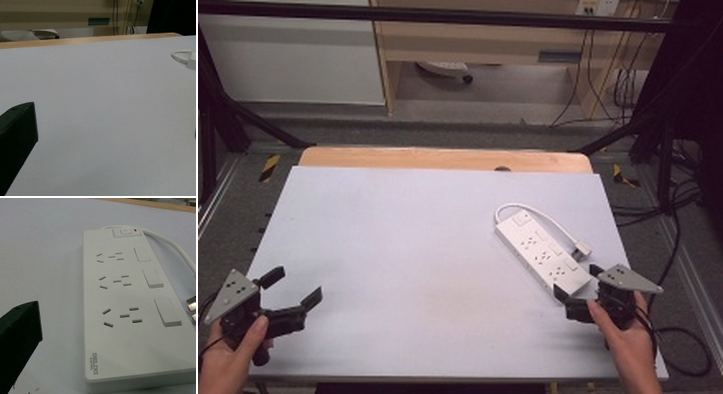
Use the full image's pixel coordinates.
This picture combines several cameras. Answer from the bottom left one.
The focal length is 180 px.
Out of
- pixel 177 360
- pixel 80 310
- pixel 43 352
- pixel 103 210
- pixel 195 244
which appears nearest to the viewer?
pixel 177 360

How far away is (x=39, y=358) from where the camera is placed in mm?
151

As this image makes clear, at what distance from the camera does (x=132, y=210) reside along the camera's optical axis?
1.193 ft

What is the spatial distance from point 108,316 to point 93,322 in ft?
0.045

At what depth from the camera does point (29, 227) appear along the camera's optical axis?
342 millimetres

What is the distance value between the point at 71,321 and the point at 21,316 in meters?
0.100

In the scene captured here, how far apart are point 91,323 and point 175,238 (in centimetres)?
21.4

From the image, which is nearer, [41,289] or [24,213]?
[41,289]

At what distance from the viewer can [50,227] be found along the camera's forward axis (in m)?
0.331

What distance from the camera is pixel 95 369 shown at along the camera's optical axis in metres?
0.118

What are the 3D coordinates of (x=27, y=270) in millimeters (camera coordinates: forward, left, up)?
(242, 95, 35)

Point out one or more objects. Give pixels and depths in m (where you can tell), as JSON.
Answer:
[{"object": "strip", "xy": [128, 299], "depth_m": 0.157}, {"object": "short white cable", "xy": [177, 248]}]

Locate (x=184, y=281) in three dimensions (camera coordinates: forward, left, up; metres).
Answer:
(0.205, -0.103, 0.017)

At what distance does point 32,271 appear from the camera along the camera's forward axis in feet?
0.783

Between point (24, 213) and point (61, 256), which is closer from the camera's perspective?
point (61, 256)

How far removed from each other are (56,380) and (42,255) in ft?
0.609

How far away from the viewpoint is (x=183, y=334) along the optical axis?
12.8 centimetres

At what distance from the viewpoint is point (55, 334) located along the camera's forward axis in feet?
0.546
